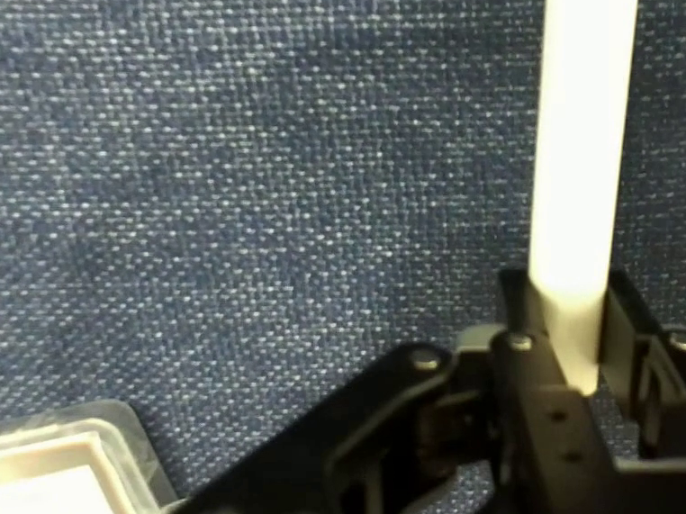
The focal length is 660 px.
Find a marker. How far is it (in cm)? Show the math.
Pixel: (586, 114)
Endpoints: (534, 154), (620, 161)
Apparent size = √((620 − 534)² + (161 − 154)²) = 86 px
True size ≈ 1.9 cm
Depth = focal length × true size / apparent size = 660 × 1.9 / 86 = 14.6 cm
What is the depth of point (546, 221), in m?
0.152
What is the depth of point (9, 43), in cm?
18.6
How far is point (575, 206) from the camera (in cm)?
14.8
